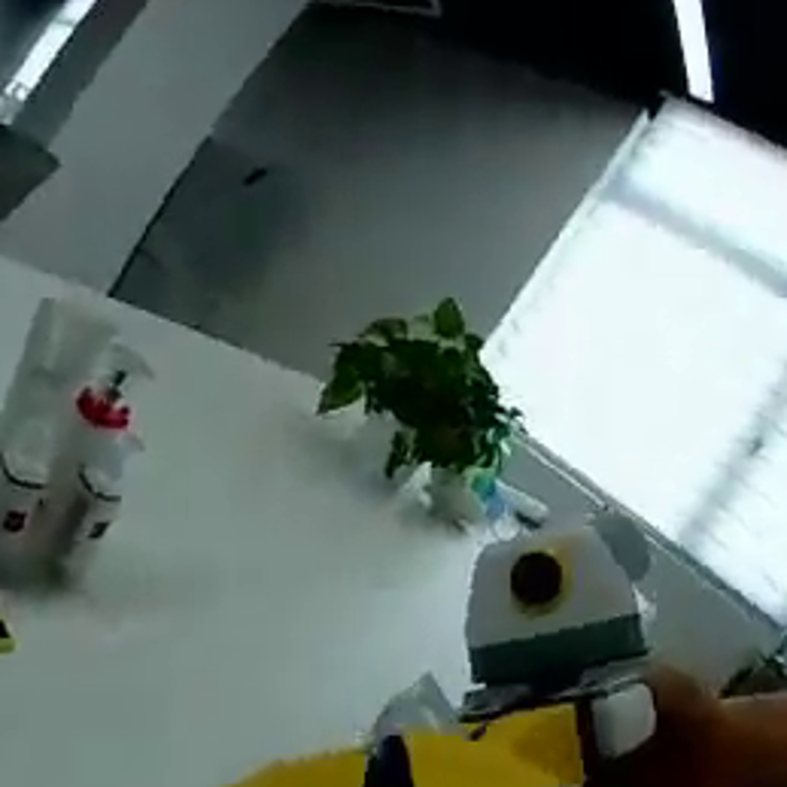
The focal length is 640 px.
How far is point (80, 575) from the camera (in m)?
0.440
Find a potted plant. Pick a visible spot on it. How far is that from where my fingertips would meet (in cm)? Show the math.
Where the fingertips would meet: at (363, 690), depth ≈ 12.4 cm
Potted plant: at (414, 369), depth ≈ 116.4 cm
Forward = object depth − fingertip depth = 116.4 − 12.4 = 104.0 cm
Right of the fingertips ≈ 7.3 cm
Down from the fingertips ≈ -18.7 cm
Straight-line distance = √(forward² + right² + down²) = √(104.0² + 7.3² + (-18.7)²) = 105.9 cm
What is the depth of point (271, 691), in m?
0.468
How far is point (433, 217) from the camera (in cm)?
290.7
